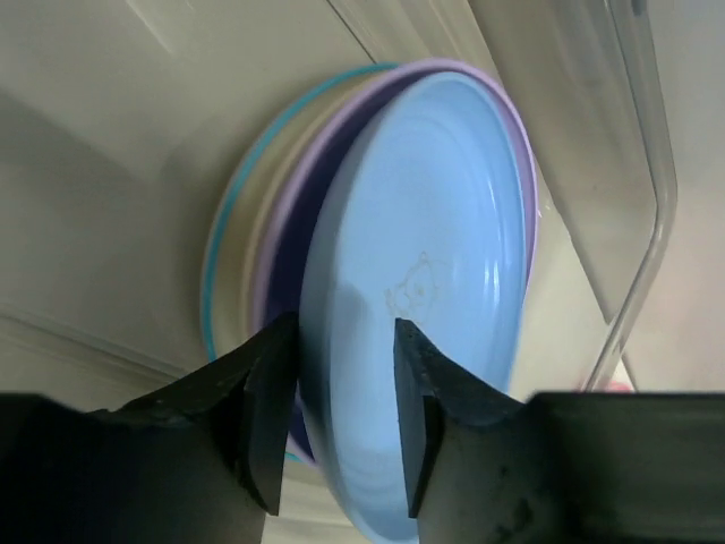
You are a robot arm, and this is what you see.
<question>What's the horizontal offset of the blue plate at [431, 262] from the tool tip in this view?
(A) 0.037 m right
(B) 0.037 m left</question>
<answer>(A)</answer>
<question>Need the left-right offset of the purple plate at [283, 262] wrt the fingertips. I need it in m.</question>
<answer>0.018 m left</answer>
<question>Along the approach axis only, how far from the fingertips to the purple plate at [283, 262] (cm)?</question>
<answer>0.9 cm</answer>
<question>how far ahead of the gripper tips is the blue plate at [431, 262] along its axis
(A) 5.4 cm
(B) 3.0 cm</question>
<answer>(A)</answer>
